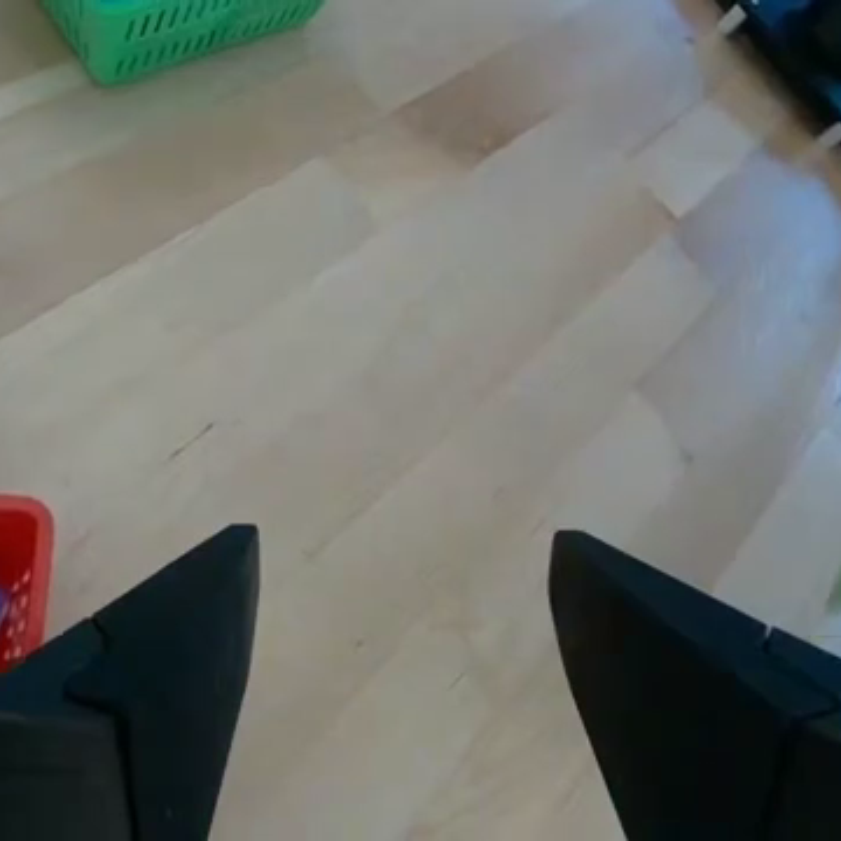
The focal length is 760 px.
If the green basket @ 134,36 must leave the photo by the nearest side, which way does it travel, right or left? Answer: left
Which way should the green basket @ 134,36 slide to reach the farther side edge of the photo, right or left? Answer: right
